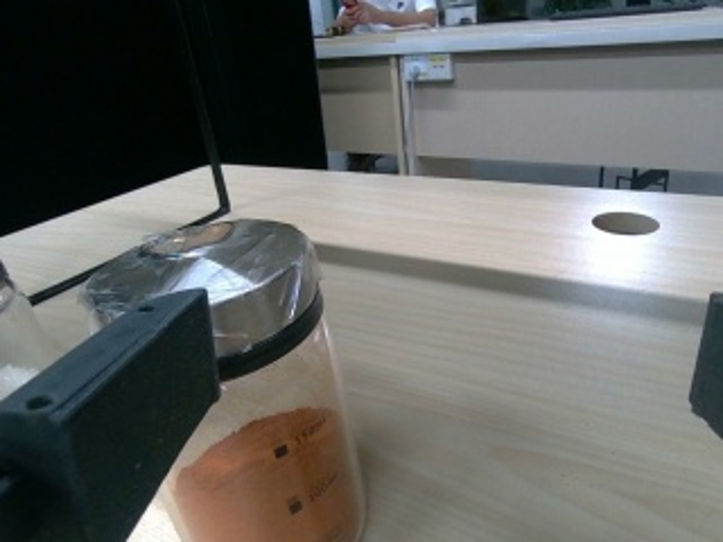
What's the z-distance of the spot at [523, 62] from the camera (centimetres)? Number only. 153.0
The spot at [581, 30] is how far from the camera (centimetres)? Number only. 140.3
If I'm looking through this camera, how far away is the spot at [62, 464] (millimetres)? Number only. 58
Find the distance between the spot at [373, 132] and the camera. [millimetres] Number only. 1878
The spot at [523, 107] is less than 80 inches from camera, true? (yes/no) Yes.
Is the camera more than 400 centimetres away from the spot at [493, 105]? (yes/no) No.
